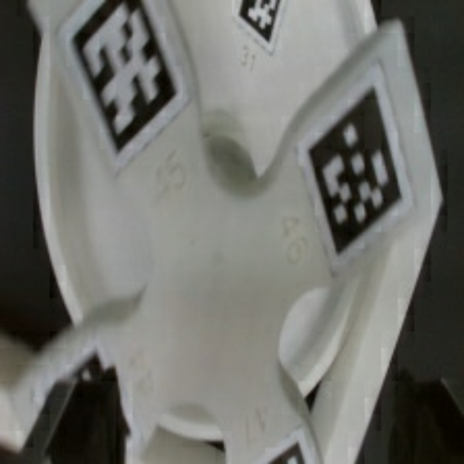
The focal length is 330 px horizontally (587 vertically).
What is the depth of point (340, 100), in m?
0.087
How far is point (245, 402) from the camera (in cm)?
10.2
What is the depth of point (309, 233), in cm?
9.3
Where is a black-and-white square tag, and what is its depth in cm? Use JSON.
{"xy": [119, 52], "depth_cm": 8.4}
